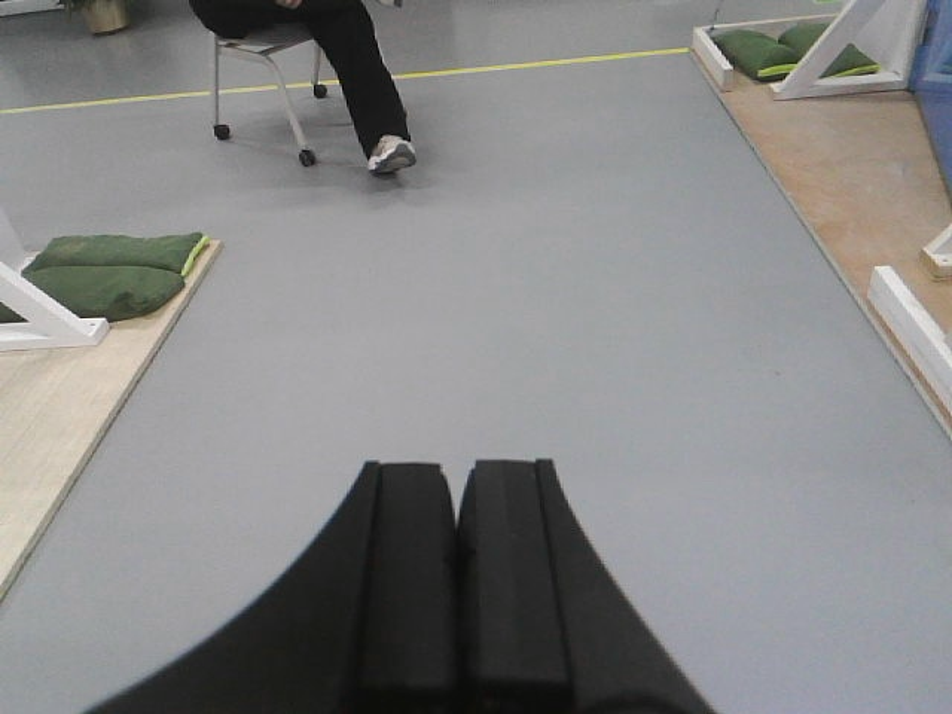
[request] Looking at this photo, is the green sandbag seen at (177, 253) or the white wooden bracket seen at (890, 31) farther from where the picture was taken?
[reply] The white wooden bracket
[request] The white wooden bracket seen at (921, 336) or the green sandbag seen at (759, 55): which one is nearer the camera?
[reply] The white wooden bracket
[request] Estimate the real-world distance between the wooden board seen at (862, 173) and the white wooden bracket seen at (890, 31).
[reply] About 31.6 inches
